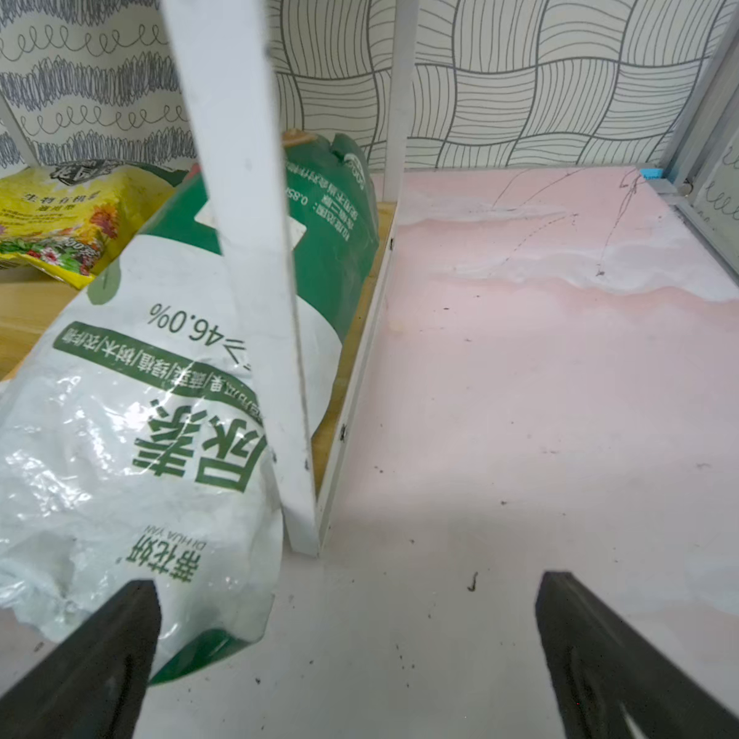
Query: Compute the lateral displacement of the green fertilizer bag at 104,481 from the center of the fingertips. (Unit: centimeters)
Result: 7.8 cm to the left.
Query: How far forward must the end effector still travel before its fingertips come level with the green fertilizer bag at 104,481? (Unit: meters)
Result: 0.040 m from the fingertips.
